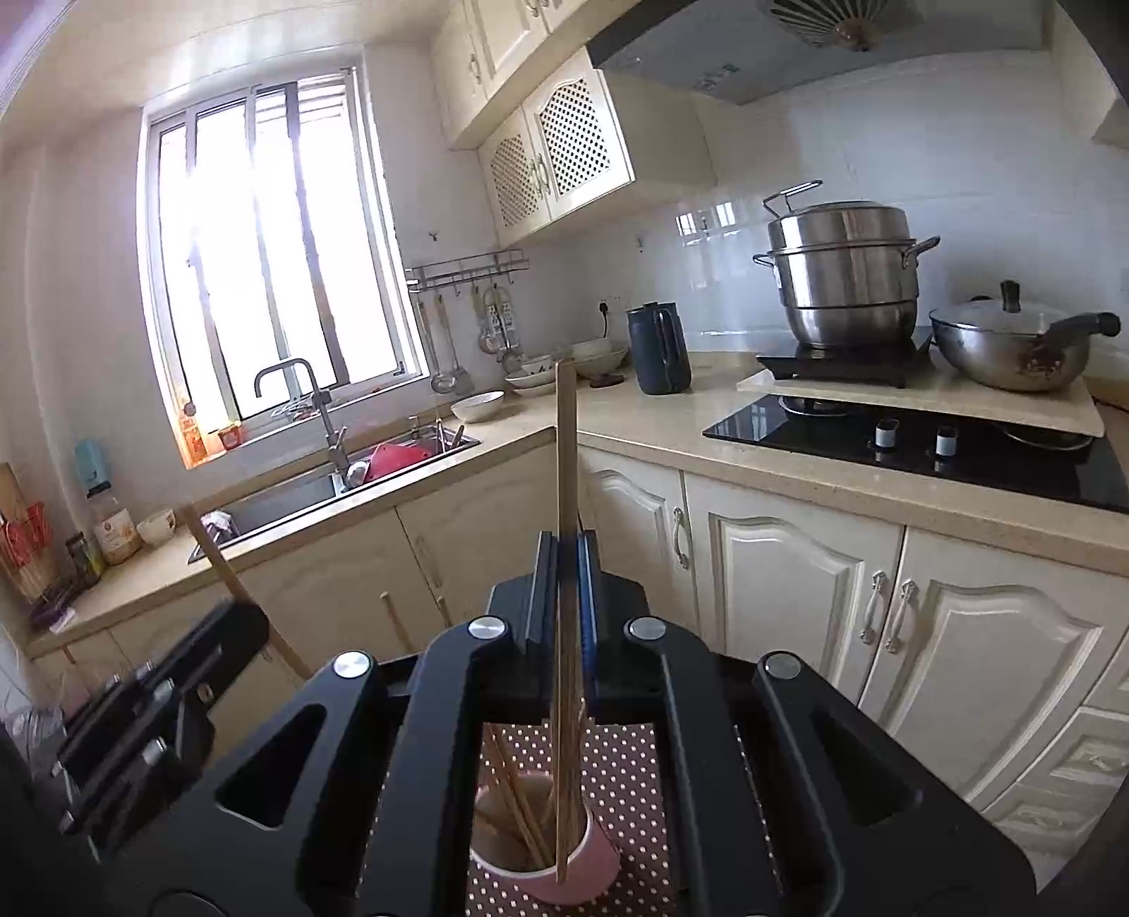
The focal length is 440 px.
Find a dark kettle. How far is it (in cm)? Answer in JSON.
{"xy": [660, 357], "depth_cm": 108.8}
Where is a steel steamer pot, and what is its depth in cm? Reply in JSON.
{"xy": [844, 259], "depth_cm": 55.2}
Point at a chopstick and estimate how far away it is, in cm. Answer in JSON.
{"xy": [217, 559], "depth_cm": 10.6}
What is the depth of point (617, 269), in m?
1.55
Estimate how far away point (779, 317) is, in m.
1.09
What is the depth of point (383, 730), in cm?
6.2
